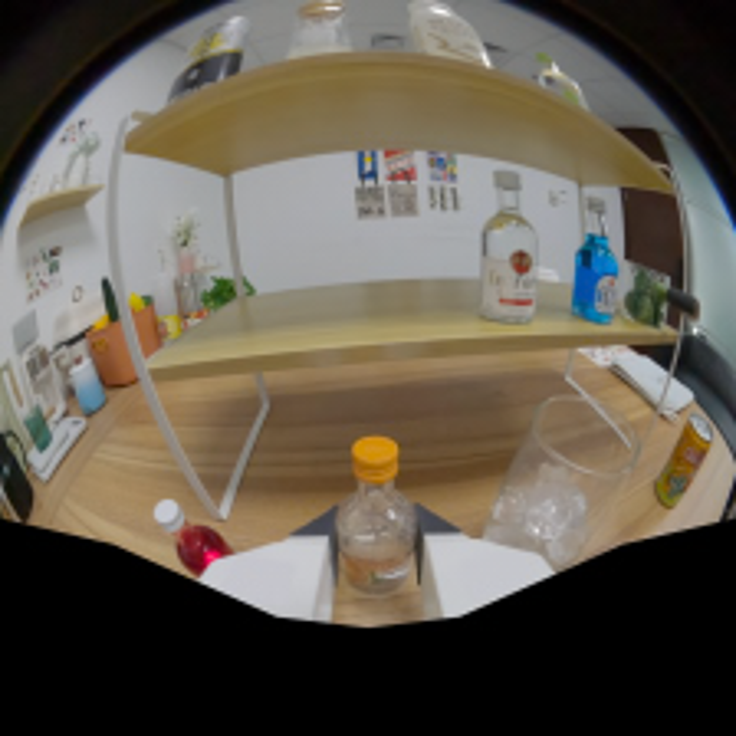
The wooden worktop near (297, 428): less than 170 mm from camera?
No.
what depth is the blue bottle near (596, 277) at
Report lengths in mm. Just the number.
147
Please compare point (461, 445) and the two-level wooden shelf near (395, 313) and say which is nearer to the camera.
two-level wooden shelf near (395, 313)
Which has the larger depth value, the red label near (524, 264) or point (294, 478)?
point (294, 478)
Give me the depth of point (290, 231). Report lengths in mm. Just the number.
1712
